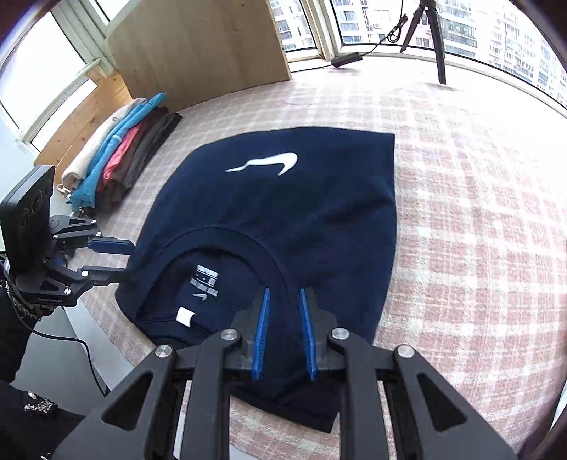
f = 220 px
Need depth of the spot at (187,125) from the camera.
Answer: 42.6 cm
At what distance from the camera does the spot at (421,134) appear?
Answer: 21.1 cm
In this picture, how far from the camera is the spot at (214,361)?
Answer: 6.4 cm
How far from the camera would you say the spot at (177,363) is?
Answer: 6.5 cm
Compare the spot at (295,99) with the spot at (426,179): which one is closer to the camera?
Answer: the spot at (426,179)
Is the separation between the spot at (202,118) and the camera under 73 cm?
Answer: yes
